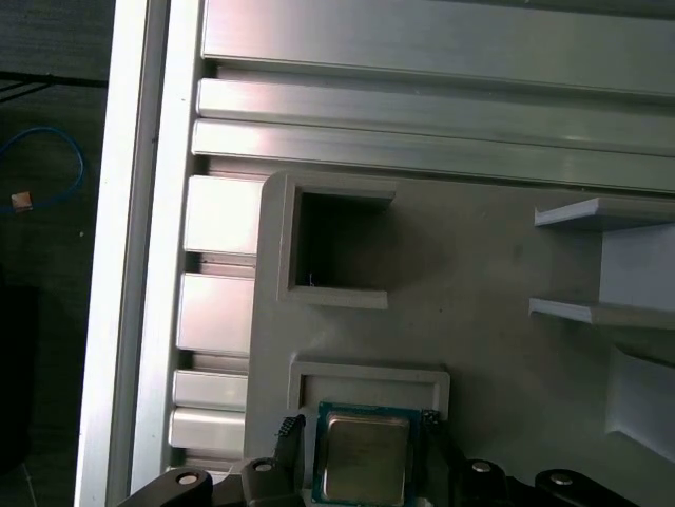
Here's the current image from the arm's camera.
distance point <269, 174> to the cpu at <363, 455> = 11.4 centimetres
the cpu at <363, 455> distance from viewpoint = 14.9 centimetres
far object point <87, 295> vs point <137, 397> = Point <87, 295>
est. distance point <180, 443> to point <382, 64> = 17.6 centimetres
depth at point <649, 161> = 17.0 centimetres
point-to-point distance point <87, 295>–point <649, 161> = 113.3 centimetres
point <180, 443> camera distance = 17.1 centimetres
